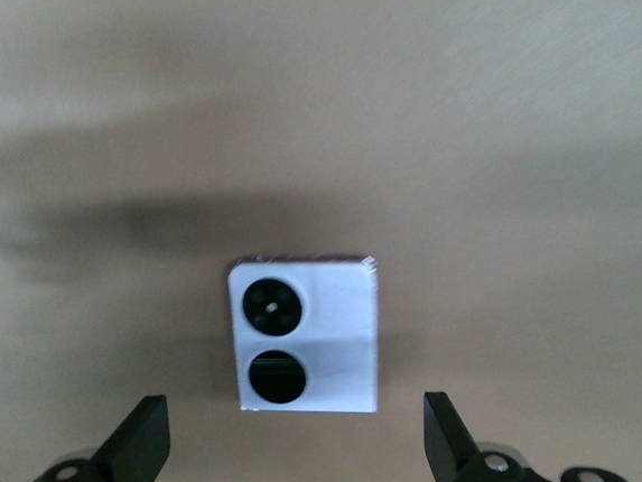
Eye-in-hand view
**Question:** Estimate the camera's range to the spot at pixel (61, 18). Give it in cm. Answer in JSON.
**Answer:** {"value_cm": 21.1}

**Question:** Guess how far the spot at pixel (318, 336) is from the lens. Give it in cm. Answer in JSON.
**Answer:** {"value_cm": 21.8}

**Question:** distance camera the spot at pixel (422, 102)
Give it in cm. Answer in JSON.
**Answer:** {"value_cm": 20.4}

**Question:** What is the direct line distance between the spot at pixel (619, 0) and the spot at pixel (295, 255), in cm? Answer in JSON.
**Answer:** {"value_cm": 18.7}

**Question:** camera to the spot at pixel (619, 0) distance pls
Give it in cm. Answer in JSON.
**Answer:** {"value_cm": 18.7}

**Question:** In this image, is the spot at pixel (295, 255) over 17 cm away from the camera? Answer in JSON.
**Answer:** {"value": true}

